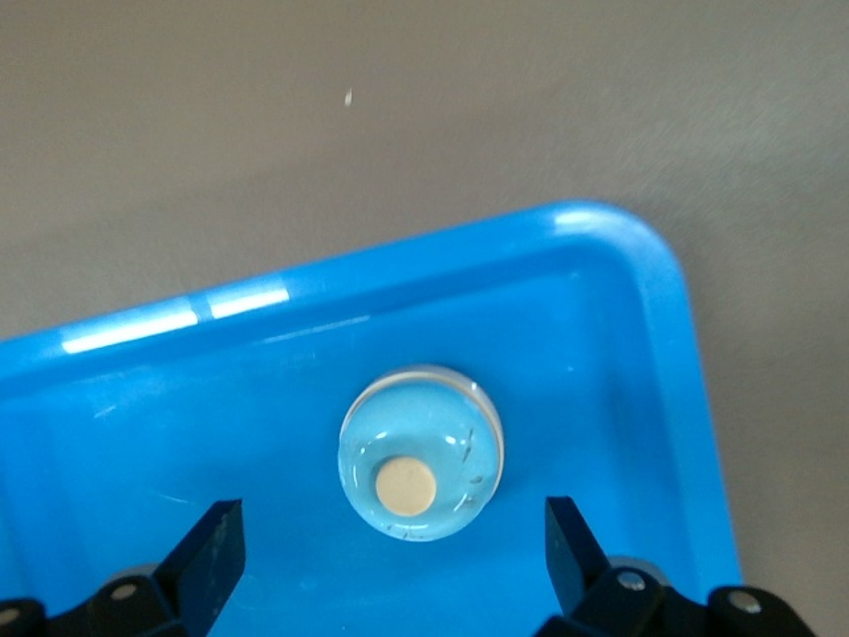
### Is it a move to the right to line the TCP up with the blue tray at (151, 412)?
nope

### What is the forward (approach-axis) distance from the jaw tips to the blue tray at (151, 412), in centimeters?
6.5 cm

